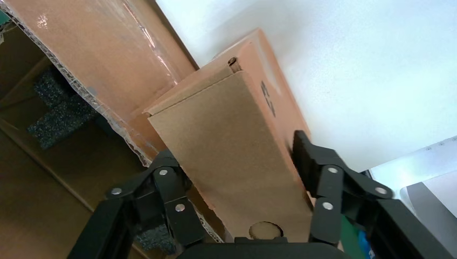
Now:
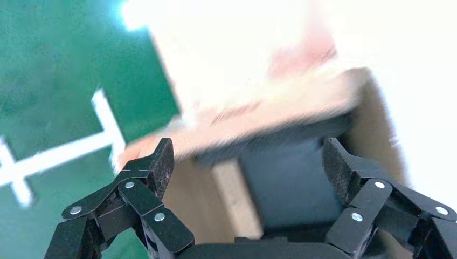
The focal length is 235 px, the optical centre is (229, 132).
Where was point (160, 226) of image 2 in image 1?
on the gripper
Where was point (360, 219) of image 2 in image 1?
on the gripper
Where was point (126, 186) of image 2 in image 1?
on the gripper
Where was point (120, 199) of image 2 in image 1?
on the gripper
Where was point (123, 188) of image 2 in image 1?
on the gripper
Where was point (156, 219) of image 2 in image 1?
on the gripper
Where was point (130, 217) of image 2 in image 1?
on the gripper
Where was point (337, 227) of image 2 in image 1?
on the gripper
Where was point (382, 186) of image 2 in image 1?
on the gripper
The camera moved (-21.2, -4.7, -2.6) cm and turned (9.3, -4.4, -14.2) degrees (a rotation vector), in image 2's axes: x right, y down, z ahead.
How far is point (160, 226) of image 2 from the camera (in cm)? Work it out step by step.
In image 1: it moves with the camera, so can't triangulate
Depth ≈ 8.2 cm
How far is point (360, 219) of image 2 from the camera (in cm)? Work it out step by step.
In image 1: it moves with the camera, so can't triangulate
Depth ≈ 8.3 cm
